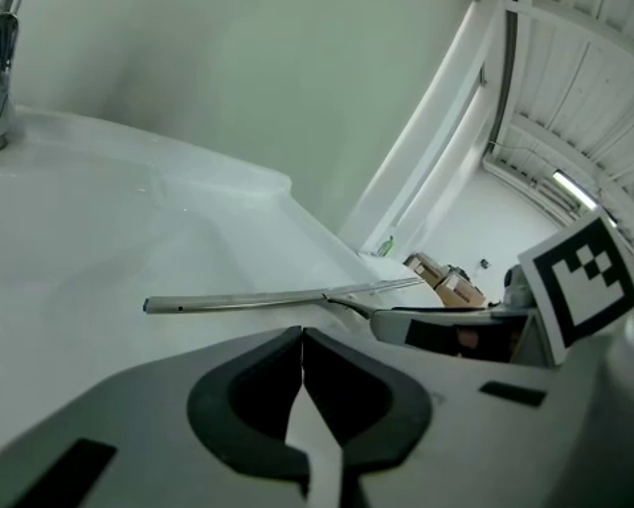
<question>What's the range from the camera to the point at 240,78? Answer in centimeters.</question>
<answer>37.1 centimeters</answer>
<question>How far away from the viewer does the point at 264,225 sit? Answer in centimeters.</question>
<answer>31.4 centimeters</answer>
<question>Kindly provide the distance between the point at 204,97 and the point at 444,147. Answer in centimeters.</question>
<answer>214.2 centimeters</answer>
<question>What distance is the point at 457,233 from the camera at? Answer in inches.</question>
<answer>142.7 inches</answer>
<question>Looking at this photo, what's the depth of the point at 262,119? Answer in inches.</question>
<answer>19.5 inches</answer>
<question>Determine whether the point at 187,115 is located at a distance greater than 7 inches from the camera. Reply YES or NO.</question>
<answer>YES</answer>
